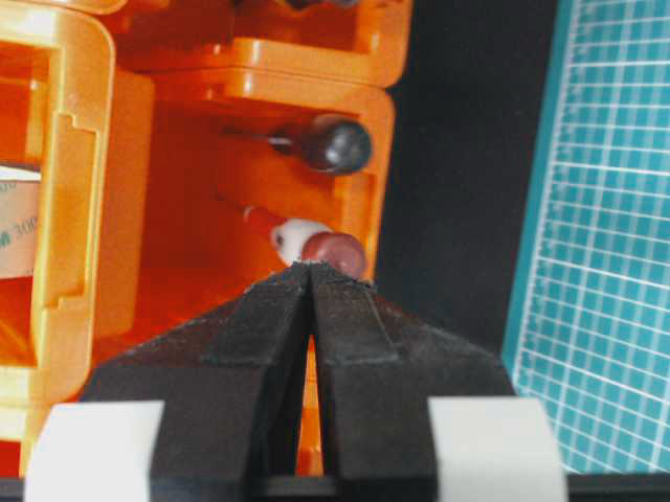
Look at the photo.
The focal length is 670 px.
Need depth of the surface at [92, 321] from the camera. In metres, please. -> The surface at [92, 321] is at a depth of 0.194 m.
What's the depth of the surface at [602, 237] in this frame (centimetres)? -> Along the camera's viewing axis, the surface at [602, 237] is 32.7 cm out.
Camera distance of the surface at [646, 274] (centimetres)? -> The surface at [646, 274] appears at a camera distance of 30.8 cm.
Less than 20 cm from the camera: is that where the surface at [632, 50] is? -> No
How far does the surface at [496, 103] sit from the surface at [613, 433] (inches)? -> A string stretched from the surface at [613, 433] to the surface at [496, 103] would measure 7.4 in.
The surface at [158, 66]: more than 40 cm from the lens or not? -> No
